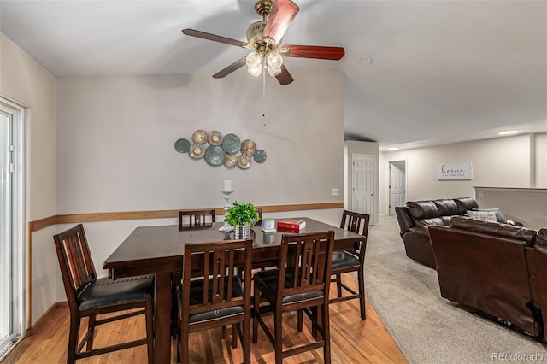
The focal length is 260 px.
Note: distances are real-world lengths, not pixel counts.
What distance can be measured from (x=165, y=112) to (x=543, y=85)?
4.69 m

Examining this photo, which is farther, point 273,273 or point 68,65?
point 68,65

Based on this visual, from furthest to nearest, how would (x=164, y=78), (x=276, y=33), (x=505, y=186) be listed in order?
1. (x=505, y=186)
2. (x=164, y=78)
3. (x=276, y=33)

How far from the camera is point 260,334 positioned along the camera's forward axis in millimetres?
2174

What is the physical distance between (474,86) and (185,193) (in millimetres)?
4091

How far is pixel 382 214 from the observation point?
8.68 m

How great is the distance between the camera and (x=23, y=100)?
6.92 feet

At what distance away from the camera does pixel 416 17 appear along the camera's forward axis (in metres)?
2.41

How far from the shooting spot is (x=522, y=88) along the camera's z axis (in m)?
3.40

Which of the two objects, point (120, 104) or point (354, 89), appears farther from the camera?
point (354, 89)

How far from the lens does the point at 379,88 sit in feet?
13.2

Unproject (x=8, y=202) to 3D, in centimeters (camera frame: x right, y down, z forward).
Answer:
(-211, 16, 207)

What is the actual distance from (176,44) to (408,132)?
5087 mm

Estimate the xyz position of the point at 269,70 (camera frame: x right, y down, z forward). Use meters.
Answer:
(-0.03, -0.85, 1.97)

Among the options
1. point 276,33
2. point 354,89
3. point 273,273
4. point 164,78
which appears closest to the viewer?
point 276,33

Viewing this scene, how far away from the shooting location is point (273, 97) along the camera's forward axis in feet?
11.5

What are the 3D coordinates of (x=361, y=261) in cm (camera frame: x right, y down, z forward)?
(82, 75, 242)

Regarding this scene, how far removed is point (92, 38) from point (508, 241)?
377cm

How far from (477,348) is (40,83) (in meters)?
4.33

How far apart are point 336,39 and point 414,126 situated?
3.33 m

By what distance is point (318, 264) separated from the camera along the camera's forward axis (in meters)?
1.92

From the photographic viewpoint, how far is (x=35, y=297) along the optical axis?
7.57 ft

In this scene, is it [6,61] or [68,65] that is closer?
[6,61]
